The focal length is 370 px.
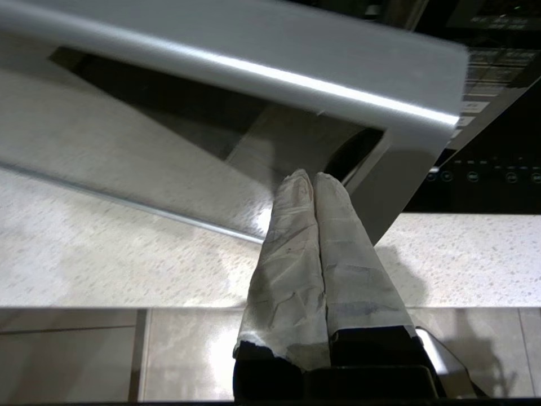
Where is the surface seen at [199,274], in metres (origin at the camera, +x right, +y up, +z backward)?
(-0.074, -0.074, -0.378)

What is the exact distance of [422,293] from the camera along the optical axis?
1.237ft

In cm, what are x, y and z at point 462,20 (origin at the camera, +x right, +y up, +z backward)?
(10.6, 10.1, -20.0)

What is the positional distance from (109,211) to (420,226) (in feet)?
1.11

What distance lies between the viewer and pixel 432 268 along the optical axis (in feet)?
1.26

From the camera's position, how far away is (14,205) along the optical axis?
402 mm

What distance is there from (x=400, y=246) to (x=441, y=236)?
47 mm

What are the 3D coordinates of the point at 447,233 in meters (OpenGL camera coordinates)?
(0.194, -0.034, -0.398)

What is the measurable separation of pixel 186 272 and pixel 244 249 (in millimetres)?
63

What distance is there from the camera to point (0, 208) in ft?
1.32

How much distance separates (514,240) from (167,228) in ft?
1.24

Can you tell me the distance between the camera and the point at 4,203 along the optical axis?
40.3 cm

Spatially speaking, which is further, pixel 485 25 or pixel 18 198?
pixel 18 198

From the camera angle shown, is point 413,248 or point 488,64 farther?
point 413,248

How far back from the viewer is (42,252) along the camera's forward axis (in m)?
0.38

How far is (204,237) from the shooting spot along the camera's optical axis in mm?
388

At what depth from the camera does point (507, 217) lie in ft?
1.32

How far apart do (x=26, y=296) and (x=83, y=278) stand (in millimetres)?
57

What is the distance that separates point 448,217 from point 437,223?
0.01m

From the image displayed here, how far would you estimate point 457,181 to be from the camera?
1.358 ft
